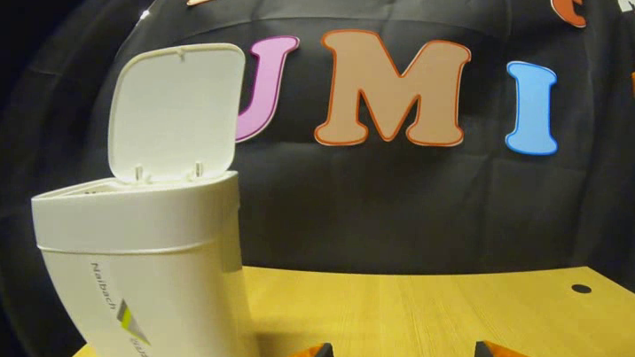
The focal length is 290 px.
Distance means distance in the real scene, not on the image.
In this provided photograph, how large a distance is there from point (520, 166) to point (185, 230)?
65.4 cm

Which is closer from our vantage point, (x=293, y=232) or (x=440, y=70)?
(x=440, y=70)

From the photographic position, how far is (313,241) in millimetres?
642

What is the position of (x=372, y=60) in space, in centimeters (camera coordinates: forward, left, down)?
(55.1, -9.8, -29.1)

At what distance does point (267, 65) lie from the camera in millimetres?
619

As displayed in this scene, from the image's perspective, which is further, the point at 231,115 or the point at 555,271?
the point at 555,271

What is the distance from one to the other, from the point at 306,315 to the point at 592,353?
481 mm

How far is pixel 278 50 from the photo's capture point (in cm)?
61.0

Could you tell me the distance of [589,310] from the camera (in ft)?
0.91

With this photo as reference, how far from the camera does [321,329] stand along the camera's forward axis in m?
0.38

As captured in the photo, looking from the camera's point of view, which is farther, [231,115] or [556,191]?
[556,191]

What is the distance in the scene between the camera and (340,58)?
555 millimetres

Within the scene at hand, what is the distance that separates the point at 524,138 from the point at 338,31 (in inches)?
20.69

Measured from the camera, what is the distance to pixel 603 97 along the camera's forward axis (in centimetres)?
40.7

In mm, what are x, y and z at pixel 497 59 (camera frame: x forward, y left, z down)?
(510, -386, -343)

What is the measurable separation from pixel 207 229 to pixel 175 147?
198mm

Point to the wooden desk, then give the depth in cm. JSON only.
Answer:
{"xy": [550, 337], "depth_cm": 25.0}

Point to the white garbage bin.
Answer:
[142,284]

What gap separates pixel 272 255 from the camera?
0.67 meters
